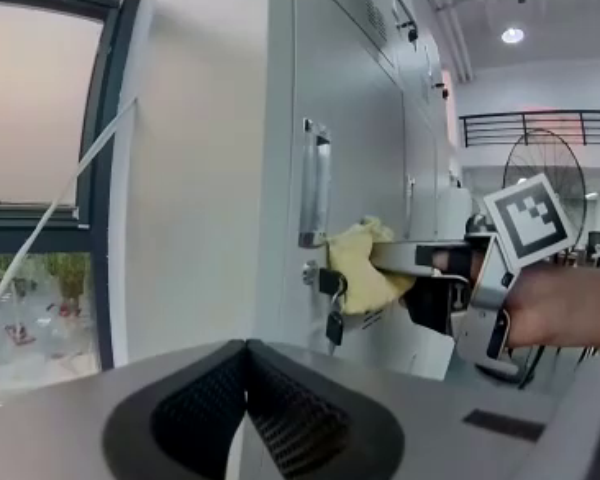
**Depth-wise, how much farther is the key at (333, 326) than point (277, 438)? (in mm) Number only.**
130

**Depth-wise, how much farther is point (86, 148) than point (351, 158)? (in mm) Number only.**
283

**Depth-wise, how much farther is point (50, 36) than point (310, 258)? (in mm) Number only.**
183

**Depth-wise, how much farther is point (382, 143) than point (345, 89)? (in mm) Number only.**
84

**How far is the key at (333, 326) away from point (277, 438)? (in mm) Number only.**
135

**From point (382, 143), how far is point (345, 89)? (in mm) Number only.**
109

